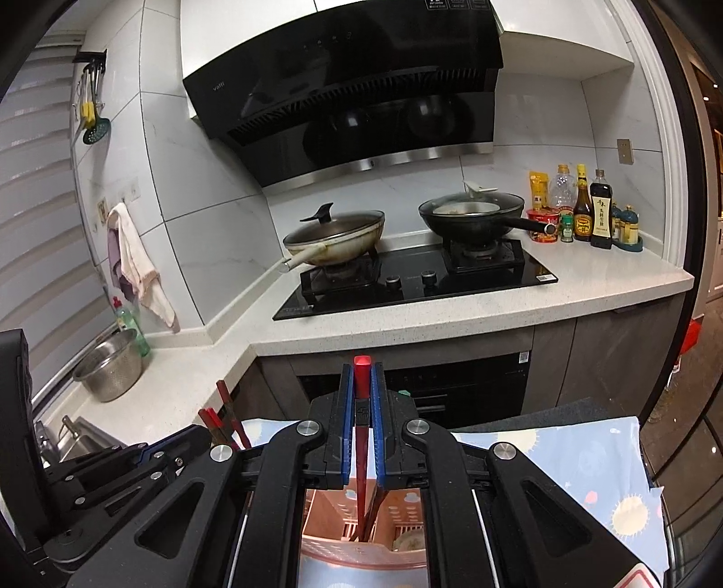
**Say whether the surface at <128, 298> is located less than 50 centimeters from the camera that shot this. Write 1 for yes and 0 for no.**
0

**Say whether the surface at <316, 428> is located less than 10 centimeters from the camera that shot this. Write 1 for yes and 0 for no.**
1

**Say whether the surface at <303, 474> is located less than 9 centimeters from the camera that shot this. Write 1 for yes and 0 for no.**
1

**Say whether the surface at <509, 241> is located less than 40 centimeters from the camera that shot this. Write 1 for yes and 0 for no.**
0

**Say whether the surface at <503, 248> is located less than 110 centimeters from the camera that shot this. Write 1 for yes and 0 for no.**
1

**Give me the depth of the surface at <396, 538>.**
Estimated at 24.8 centimeters.

